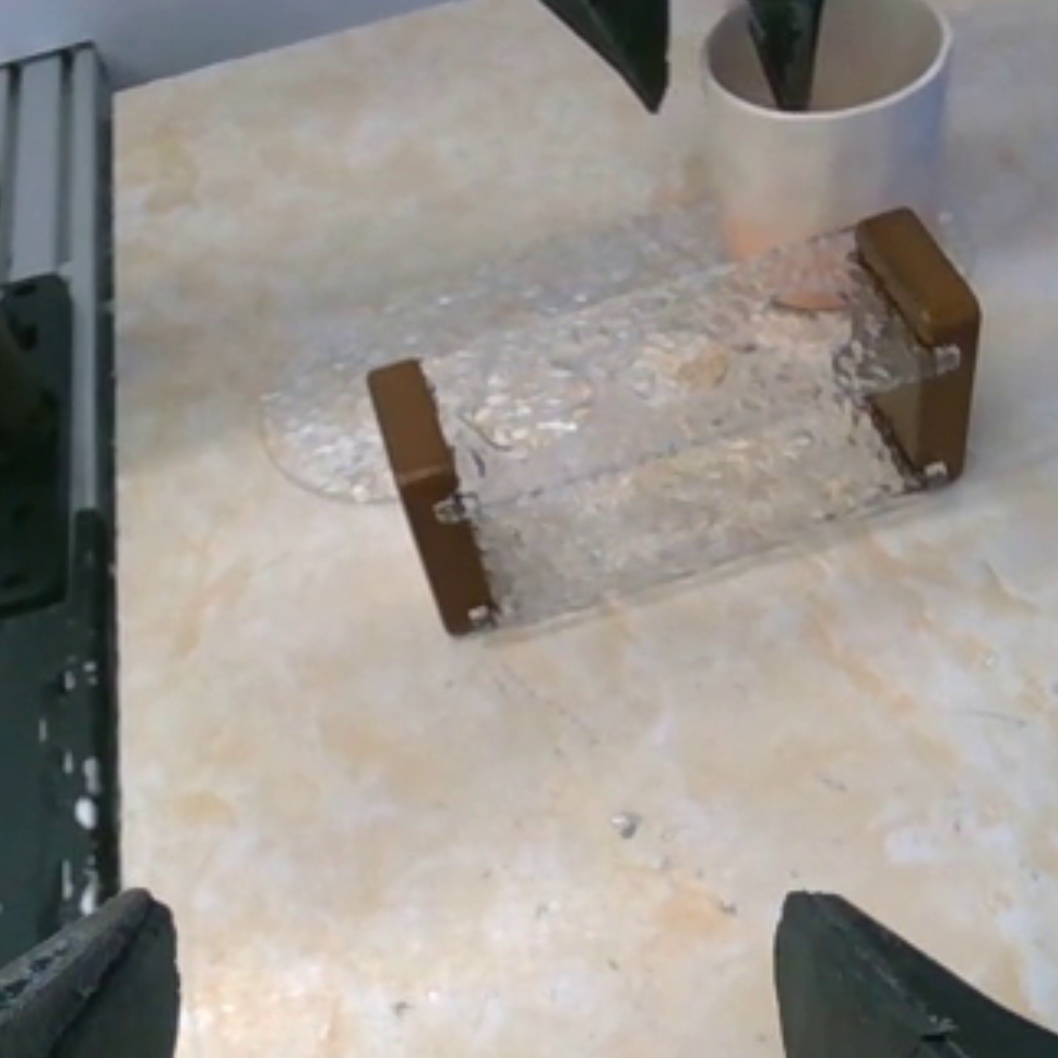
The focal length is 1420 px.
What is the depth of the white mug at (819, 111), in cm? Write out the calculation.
Real size ≈ 8.2 cm
Edge pixels: (708, 137), (944, 82)
Size in the image = sqrt((944 - 708)^2 + (137 - 82)^2) = 242 px
Distance = focal length * real size / size in the image = 1420 * 8.2 / 242 = 48.1 cm
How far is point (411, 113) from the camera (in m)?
0.687
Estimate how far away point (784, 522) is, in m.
0.500
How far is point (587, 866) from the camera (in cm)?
43.9
